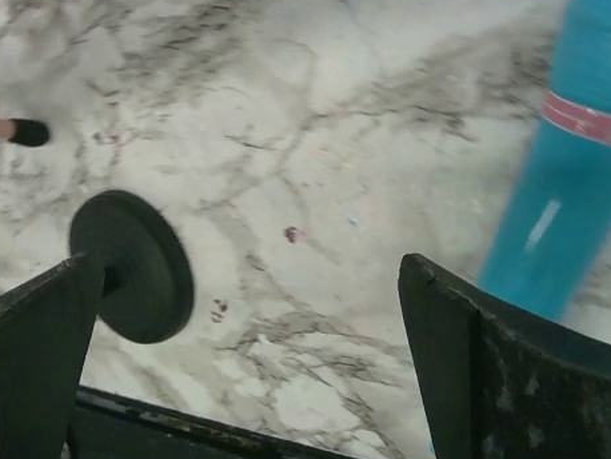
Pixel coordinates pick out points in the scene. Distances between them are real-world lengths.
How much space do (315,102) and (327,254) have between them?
3.09 inches

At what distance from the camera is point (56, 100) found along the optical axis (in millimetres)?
343

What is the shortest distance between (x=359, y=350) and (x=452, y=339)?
0.181m

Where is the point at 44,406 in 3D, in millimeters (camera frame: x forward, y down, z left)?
(110, 38, 56)

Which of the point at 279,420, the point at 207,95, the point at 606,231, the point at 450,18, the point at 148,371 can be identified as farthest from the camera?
the point at 148,371

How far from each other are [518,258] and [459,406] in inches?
3.96

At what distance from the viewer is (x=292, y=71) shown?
24.6 cm

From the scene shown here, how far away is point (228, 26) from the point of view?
0.835 ft

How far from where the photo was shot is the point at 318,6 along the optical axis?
228mm

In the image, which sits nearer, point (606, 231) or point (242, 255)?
point (606, 231)

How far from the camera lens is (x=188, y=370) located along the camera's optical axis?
37.1 cm

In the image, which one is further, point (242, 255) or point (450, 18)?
point (242, 255)

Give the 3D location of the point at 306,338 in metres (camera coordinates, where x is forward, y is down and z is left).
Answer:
(0.302, 0.061, 0.000)

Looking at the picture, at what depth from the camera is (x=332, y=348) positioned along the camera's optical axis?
29.5cm

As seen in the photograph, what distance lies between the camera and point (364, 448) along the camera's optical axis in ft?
1.015

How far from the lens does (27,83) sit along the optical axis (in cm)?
35.3

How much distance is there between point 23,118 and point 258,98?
21.5 centimetres

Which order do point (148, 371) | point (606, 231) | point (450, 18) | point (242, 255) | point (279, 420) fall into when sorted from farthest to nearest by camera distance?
point (148, 371)
point (279, 420)
point (242, 255)
point (450, 18)
point (606, 231)

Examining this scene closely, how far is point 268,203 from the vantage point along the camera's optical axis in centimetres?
28.2

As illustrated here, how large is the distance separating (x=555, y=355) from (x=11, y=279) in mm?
492

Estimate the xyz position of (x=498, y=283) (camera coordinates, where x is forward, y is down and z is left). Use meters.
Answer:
(0.202, 0.020, -0.072)

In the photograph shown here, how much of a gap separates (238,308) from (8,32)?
0.251 m
